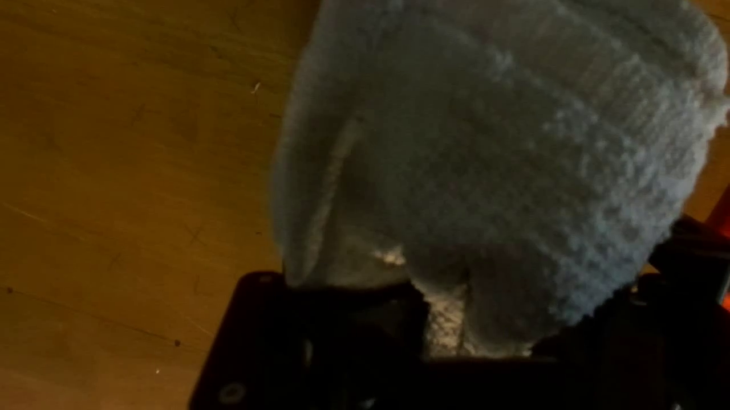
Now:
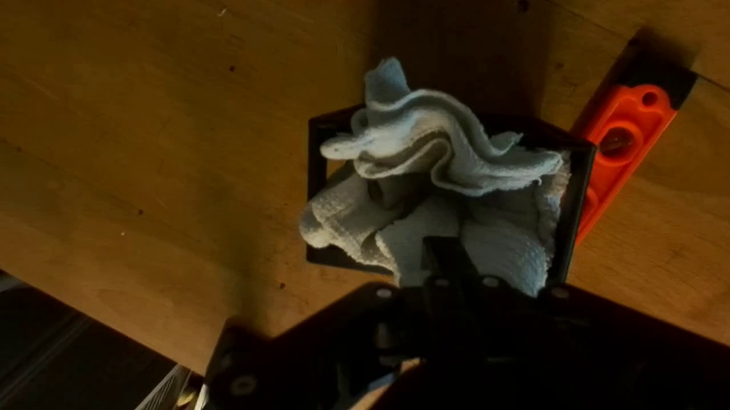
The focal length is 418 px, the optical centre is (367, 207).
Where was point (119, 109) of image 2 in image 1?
[133, 226]
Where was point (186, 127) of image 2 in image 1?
[223, 236]
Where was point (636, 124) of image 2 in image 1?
out of view
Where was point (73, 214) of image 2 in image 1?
[91, 357]
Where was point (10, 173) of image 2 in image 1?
[3, 320]
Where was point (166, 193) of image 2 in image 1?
[208, 317]
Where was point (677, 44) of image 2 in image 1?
out of view
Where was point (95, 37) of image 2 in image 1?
[89, 143]
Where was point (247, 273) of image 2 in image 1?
hidden
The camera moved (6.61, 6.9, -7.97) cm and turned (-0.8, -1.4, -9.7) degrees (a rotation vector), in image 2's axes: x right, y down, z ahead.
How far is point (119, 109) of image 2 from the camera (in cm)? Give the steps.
Same point in image 1: (133, 226)
Lens distortion: small
Without the rotation = (133, 226) rotated by (0.8, 1.4, 9.7) degrees = (147, 182)
Disparity in y = 182 − 109 = 73 px
Pixels from centre = 182 − 207 = -25 px
Depth = (focal length × move down − pixels from centre × move ahead) ÷ disparity = (418 × 6.9 − (-25) × (-7.97)) ÷ 73 = (2884.2 − 199.25) ÷ 73 = 2684.95 ÷ 73 = 36.8 cm
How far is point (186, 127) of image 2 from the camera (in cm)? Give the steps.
Same point in image 1: (223, 236)
Lens distortion: small
Without the rotation = (223, 236) rotated by (0.8, 1.4, 9.7) degrees = (232, 206)
Disparity in y = 206 − 127 = 79 px
Pixels from centre = 206 − 207 = -1 px
Depth = (focal length × move down − pixels from centre × move ahead) ÷ disparity = (418 × 6.9 − (-1) × (-7.97)) ÷ 79 = (2884.2 − 7.97) ÷ 79 = 2876.23 ÷ 79 = 36.4 cm
